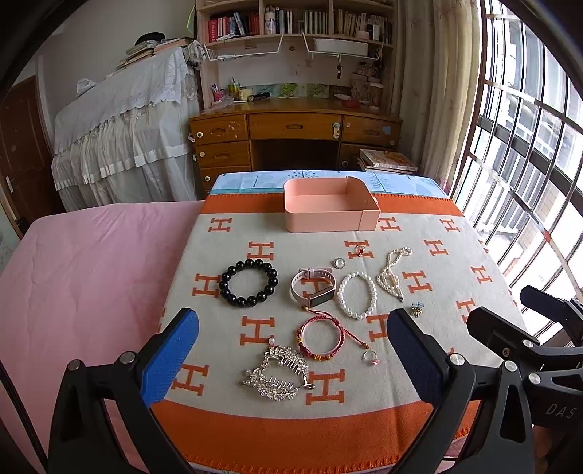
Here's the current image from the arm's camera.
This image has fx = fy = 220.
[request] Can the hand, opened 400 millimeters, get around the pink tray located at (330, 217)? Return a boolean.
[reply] True
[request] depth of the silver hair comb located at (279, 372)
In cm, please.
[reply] Estimated at 24.6 centimeters.
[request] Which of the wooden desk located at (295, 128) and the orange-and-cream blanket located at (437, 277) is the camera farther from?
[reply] The wooden desk, it's more distant.
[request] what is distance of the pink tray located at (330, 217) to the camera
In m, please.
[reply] I'd estimate 0.397 meters.
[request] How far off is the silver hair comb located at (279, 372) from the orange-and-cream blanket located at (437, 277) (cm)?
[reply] Roughly 30.7 centimeters.
